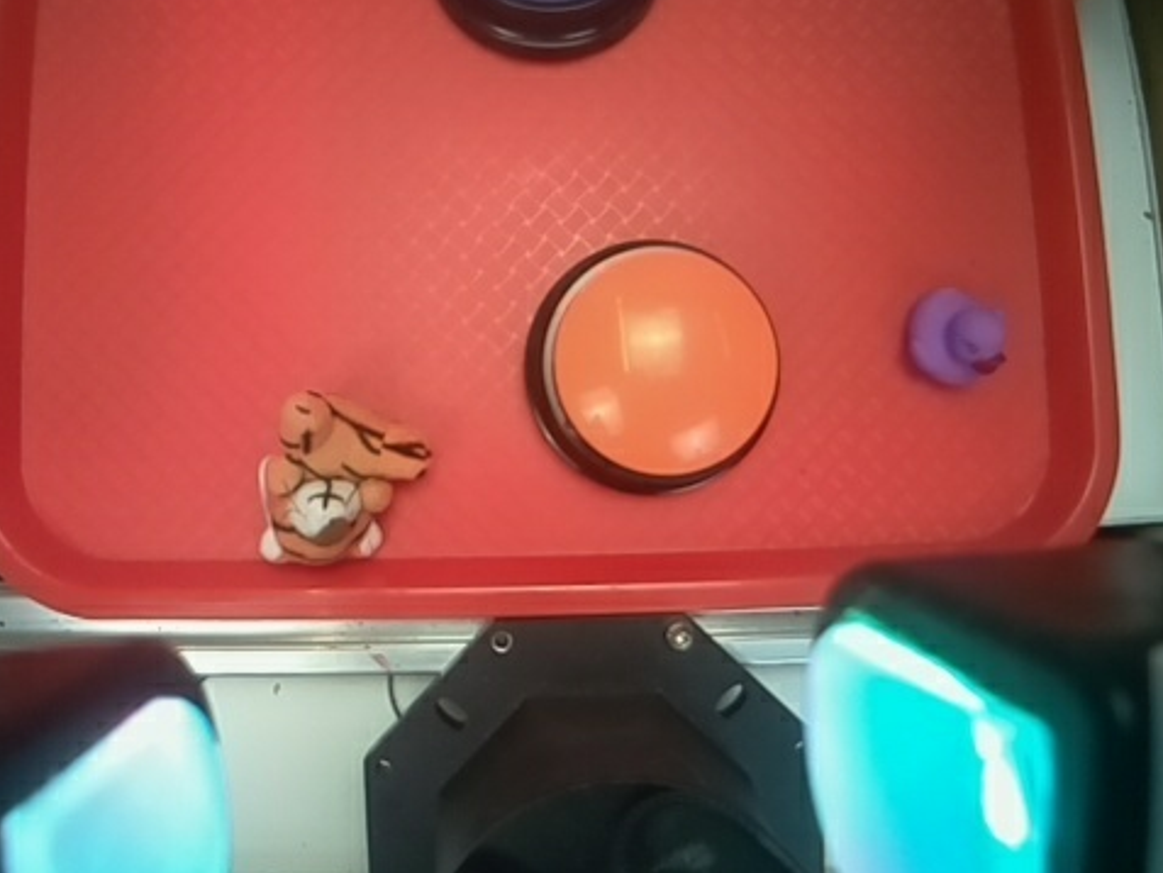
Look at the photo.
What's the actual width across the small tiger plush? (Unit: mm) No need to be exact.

Approx. 45 mm

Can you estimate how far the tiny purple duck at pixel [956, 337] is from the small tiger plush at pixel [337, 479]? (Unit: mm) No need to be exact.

Approx. 219 mm

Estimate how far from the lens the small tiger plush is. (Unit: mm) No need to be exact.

Approx. 266 mm

